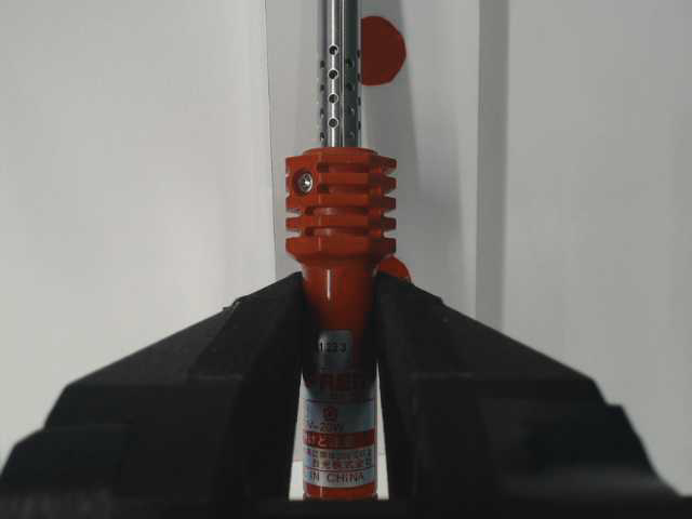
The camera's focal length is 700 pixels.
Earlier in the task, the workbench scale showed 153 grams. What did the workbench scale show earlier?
153 grams
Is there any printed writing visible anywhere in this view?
Yes, on the label.
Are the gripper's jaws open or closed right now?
The gripper is closed around an object.
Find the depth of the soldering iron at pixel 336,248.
Maybe 14.3 centimetres.
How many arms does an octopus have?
Eight arms
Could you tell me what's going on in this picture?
A black gripper is holding a red-handled soldering iron with a perforated metal shaft, in front of a pale surface with red round spots.
